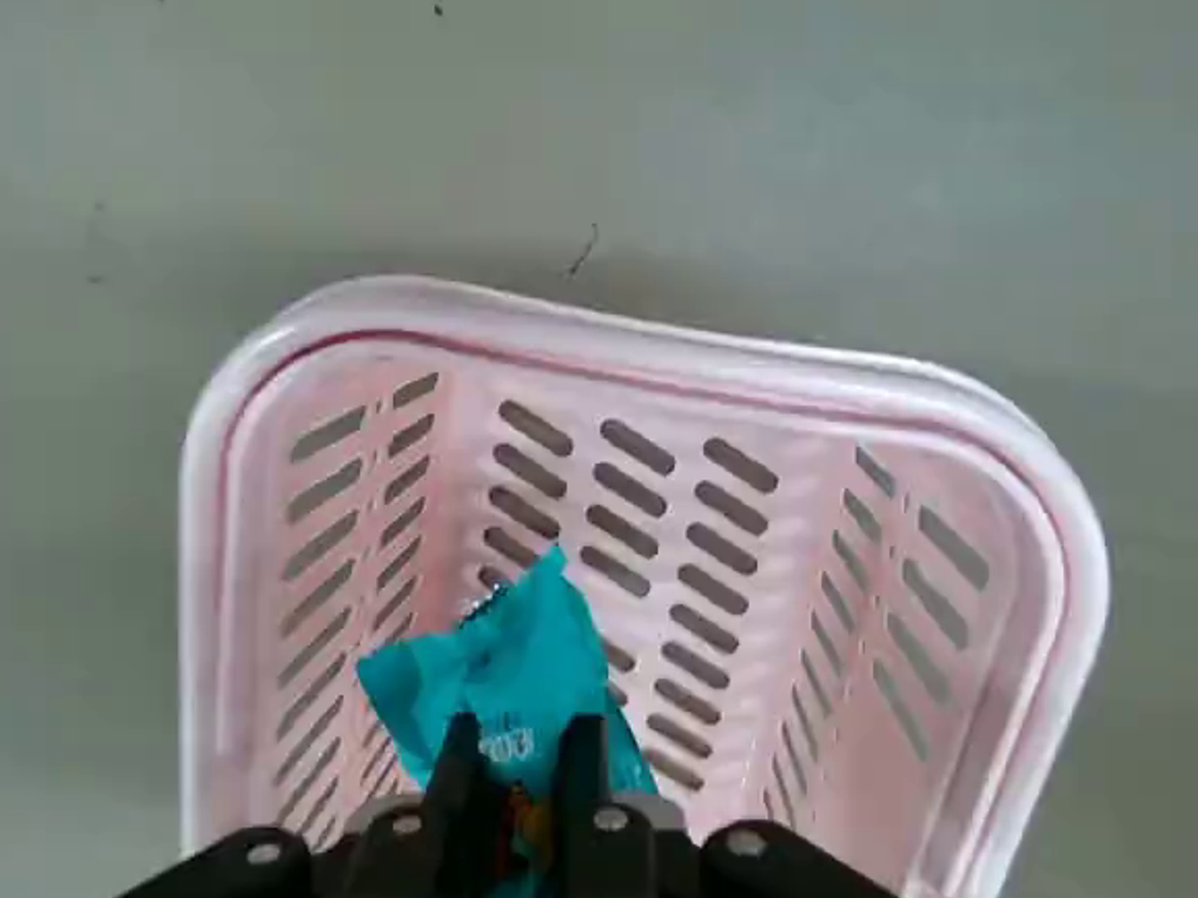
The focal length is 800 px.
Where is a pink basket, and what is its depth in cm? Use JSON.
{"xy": [839, 565], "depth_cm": 28.9}
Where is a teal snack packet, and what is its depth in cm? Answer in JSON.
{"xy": [522, 665], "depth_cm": 15.4}
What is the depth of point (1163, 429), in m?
0.298
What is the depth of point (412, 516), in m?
0.306
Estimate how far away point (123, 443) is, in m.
0.342
